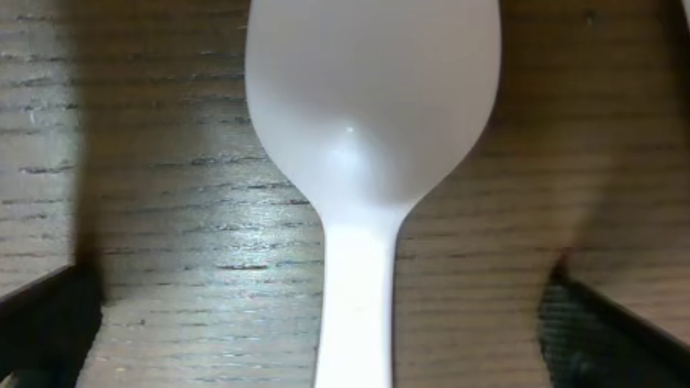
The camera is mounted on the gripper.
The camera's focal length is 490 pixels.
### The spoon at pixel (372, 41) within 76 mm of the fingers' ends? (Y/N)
Y.

